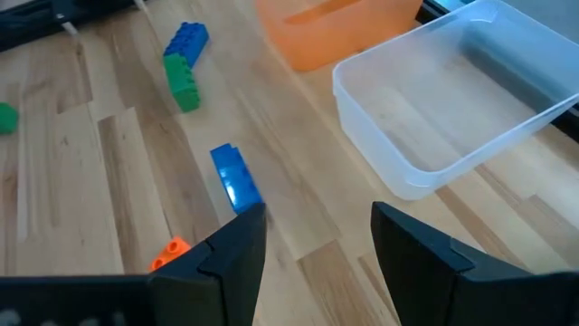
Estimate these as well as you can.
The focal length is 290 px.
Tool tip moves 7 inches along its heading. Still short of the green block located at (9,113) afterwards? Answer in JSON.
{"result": true}
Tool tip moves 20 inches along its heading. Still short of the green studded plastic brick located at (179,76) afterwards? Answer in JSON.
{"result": false}
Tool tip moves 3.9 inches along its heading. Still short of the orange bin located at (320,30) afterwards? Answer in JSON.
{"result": true}
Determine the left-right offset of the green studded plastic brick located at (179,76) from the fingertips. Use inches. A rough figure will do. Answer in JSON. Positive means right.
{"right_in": -5}
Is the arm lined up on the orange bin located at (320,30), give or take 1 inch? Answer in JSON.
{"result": false}
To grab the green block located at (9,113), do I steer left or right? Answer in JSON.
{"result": "left"}
